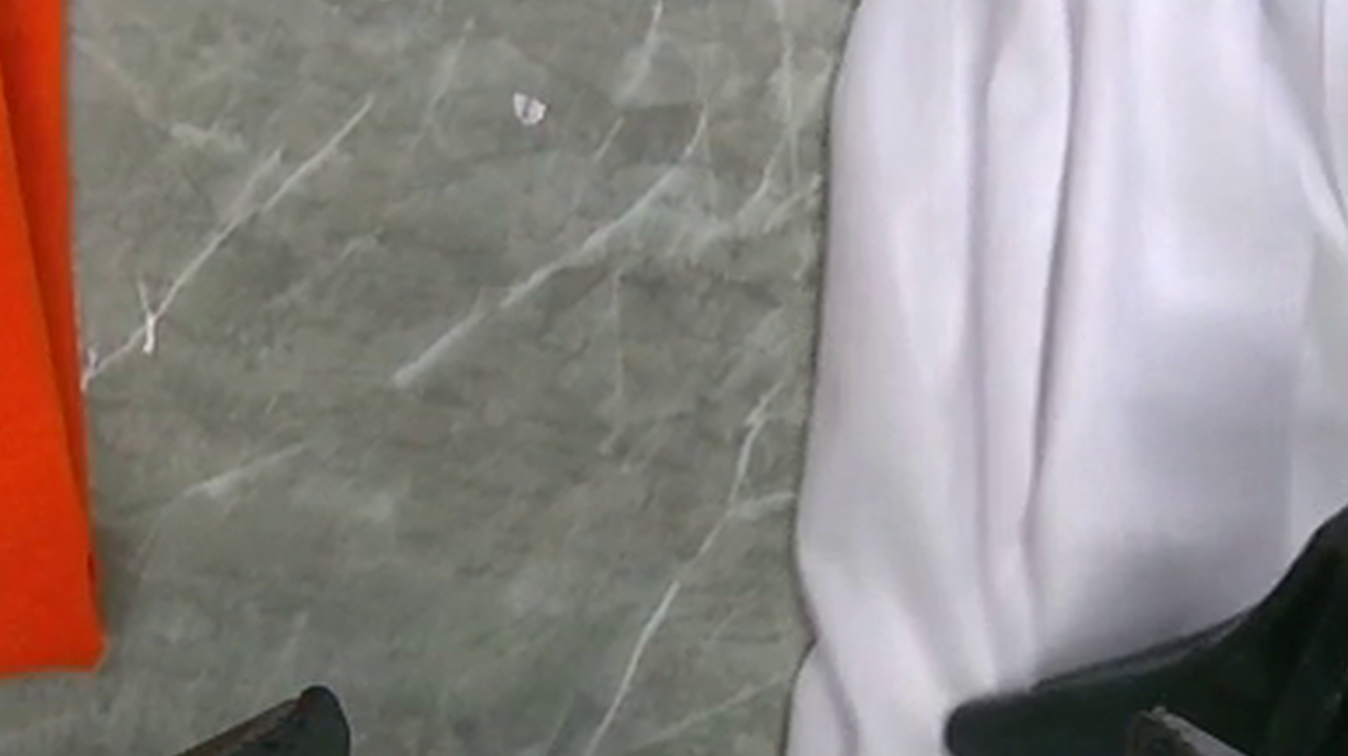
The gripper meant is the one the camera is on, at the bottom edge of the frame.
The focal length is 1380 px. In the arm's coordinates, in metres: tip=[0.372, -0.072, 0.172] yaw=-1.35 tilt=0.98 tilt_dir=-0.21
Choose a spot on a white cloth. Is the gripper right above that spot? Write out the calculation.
White cloth: at (1132, 330)
Going straight down, the gripper lands at: (358, 642)
Gap right in the picture ~ 0.189 m
Gap up in the picture ~ 0.078 m
Picture right, in the arm's axes = (cos(yaw), sin(yaw)) = (cos(-1.35), sin(-1.35)) = (0.219, -0.976)
Picture up, in the arm's axes = (-sin(yaw), cos(yaw)) = (0.976, 0.219)
Move = gap right * picture right + gap up * picture up = 0.189 * (0.219, -0.976) + 0.078 * (0.976, 0.219) = (0.118, -0.167) m
Target = tip + move = (0.372, -0.072) + (0.118, -0.167) = (0.490, -0.239) m
Distance to move = sqrt(0.118**2 + (-0.167)**2) = 0.204 m
Lined up (within 0.02 m)? 0.204 >= 0.02, so no
